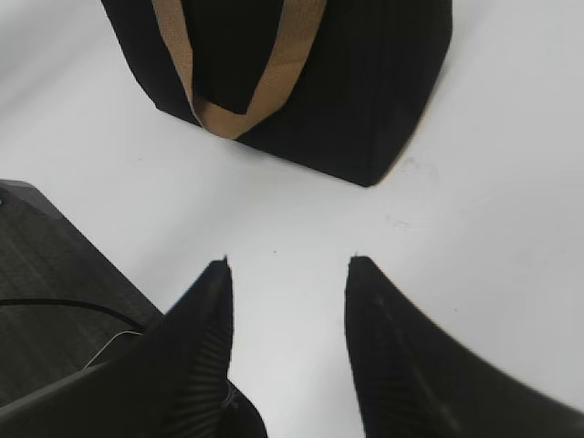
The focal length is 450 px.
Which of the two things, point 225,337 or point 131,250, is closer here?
point 225,337

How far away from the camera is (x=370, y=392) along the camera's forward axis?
3.80 inches

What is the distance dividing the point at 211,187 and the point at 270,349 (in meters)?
0.151

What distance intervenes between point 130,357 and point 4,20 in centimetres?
60.3

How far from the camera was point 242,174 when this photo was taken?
0.404m

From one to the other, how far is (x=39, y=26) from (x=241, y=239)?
1.197 ft

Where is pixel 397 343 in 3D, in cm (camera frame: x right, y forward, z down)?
(1.8, 7.9, 2.5)

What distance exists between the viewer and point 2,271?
41.92 inches

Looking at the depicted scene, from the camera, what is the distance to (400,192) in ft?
1.211

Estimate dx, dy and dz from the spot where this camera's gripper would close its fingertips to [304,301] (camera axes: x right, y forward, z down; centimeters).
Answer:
(0.9, 23.0, 5.2)

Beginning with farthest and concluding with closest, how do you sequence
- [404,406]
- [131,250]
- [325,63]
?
1. [131,250]
2. [325,63]
3. [404,406]

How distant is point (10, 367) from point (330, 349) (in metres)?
0.940

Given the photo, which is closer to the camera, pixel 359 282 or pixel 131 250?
pixel 359 282

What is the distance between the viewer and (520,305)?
0.317m

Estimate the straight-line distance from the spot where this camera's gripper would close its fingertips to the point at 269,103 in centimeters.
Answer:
21.4

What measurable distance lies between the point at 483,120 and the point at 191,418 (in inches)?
14.50

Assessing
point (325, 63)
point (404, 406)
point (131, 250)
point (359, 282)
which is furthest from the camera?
point (131, 250)

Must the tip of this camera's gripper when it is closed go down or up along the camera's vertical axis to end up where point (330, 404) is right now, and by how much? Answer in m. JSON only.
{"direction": "down", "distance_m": 0.118}

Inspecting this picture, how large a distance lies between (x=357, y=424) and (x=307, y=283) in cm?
10.5

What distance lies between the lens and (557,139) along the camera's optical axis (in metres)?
0.361

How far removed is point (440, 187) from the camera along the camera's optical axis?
0.364 meters

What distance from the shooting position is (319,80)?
0.295 metres

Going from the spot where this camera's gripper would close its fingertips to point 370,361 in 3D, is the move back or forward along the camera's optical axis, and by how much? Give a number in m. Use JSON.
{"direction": "back", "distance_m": 0.026}

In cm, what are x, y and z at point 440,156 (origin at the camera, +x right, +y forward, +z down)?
(12.2, 37.5, -3.8)

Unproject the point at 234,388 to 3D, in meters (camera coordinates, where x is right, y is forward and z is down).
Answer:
(-0.044, 0.336, 0.139)

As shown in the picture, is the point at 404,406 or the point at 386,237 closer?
the point at 404,406

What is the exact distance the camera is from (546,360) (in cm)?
30.0
